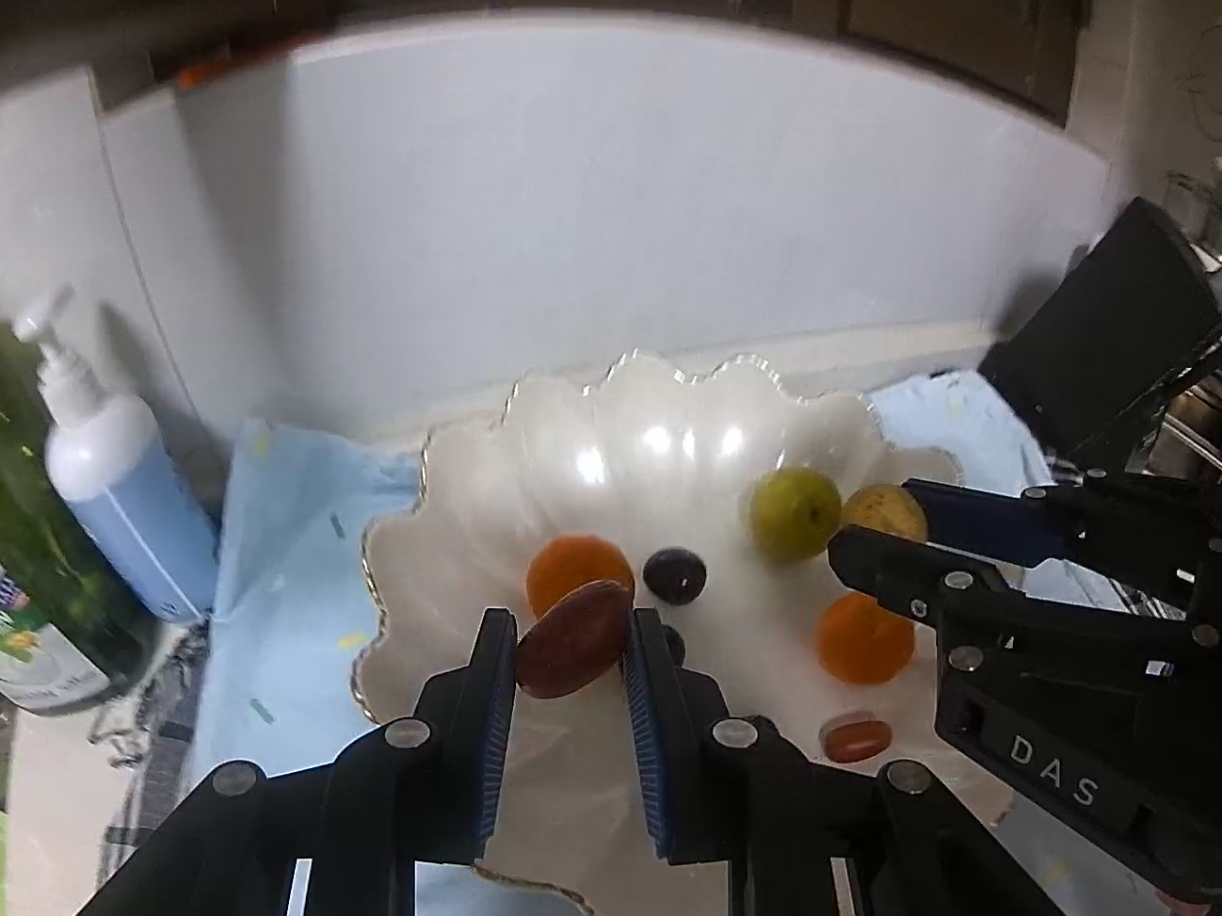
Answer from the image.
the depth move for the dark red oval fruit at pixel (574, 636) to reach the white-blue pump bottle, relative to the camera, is farther
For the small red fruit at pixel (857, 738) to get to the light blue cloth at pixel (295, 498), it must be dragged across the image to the left.
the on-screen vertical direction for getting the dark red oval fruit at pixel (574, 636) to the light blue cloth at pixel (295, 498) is up
